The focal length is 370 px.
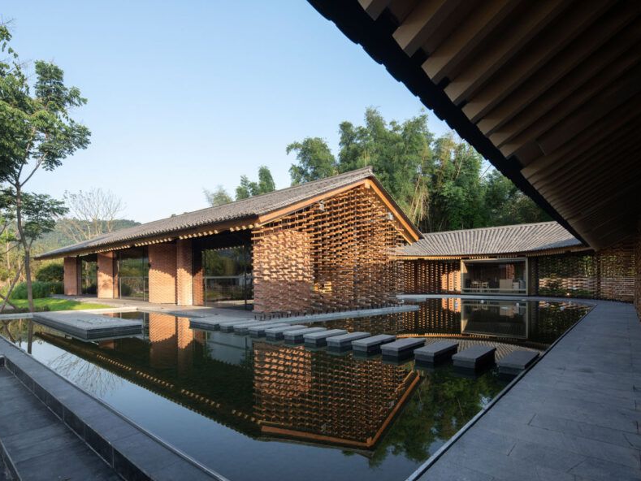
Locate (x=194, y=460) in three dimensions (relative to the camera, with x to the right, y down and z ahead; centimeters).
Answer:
(-104, 181, 304)

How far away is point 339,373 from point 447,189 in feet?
100

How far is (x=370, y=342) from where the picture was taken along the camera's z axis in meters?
7.92

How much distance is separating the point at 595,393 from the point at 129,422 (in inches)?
216

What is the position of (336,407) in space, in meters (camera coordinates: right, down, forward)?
(0.20, 2.09, 4.64)

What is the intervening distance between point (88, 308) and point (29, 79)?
378 inches

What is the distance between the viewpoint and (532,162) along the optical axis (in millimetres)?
4171

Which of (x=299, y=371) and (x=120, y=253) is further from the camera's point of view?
(x=120, y=253)

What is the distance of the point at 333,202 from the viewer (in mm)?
14744

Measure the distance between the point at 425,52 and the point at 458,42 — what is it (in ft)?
0.62

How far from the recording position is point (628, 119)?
3461 mm

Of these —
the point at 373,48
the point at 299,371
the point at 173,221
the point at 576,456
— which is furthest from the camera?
the point at 173,221

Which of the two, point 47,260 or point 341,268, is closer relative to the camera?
point 341,268

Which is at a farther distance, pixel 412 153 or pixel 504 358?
pixel 412 153

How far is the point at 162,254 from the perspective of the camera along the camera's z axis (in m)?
18.7

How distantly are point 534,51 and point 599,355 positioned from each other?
263 inches

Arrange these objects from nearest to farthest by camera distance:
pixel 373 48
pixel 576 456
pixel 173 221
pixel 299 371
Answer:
pixel 373 48 → pixel 576 456 → pixel 299 371 → pixel 173 221

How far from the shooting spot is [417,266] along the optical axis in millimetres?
26598

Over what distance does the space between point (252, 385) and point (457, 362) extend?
3.57 meters

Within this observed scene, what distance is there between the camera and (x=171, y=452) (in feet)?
10.2

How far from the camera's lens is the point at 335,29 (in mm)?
2092

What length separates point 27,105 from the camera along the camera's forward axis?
13094 millimetres

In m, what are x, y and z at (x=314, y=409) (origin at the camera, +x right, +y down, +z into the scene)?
(-0.07, 2.10, 4.60)
